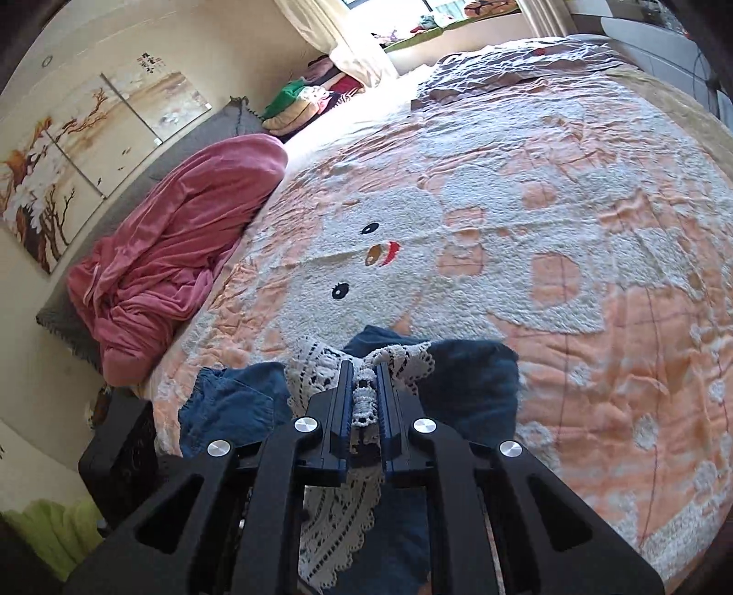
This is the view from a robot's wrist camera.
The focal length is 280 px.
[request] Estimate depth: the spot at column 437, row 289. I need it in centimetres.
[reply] Approximately 26cm.
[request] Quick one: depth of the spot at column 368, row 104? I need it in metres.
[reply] The spot at column 368, row 104 sits about 1.10m away.
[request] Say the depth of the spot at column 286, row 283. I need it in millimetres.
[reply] 446mm from the camera.
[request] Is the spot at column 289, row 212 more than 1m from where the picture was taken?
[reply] no
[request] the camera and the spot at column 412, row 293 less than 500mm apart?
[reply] yes
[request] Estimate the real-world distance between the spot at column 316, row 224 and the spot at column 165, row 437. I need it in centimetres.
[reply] Roughly 51cm in a straight line.
